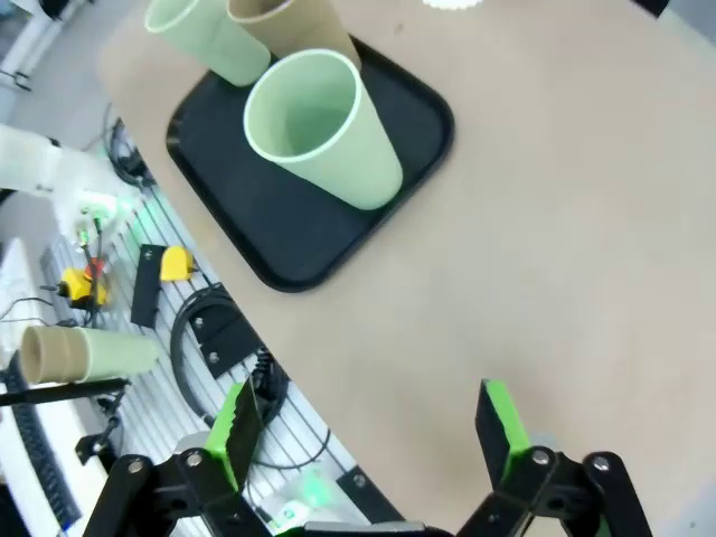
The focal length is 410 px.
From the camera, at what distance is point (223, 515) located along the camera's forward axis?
0.07 meters

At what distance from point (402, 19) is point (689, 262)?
0.41 metres

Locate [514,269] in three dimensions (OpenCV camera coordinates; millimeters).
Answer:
(139, -11, 349)

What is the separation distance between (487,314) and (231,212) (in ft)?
1.00

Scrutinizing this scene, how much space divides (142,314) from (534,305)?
63.9 cm

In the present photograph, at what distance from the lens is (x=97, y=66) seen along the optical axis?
615 millimetres

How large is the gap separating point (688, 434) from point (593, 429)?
10.8 cm

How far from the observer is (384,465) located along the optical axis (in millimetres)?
370

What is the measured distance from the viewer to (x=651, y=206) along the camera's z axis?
310 mm

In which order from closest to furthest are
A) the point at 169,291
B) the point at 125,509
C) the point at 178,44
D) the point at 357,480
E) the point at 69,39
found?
1. the point at 125,509
2. the point at 178,44
3. the point at 357,480
4. the point at 169,291
5. the point at 69,39

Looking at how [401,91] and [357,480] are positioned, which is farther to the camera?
[357,480]

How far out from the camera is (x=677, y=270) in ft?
0.97

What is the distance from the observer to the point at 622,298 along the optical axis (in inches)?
12.35

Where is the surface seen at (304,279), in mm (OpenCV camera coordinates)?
(-57, -2, 412)

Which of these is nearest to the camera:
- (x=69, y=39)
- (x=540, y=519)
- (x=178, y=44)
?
(x=540, y=519)

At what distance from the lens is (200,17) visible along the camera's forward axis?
32.7cm

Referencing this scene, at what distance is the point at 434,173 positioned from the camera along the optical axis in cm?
38.1

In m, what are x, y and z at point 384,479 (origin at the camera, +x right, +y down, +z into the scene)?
(0.023, 0.196, 0.368)

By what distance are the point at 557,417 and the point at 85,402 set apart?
2.848 ft

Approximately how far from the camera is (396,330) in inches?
14.94

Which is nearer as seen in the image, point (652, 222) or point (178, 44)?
point (652, 222)

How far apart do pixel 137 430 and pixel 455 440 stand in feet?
2.05

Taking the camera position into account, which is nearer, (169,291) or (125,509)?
(125,509)
